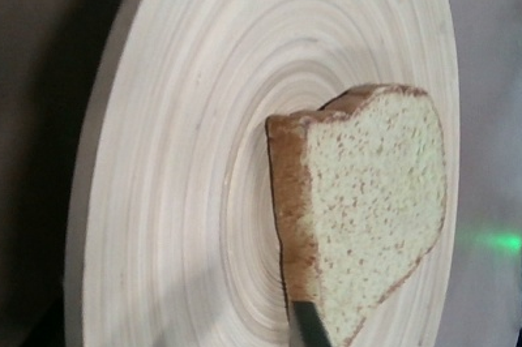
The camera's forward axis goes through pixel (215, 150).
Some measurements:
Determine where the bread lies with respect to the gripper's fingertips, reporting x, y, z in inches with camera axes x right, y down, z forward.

(3.6, -1.7, 3.6)

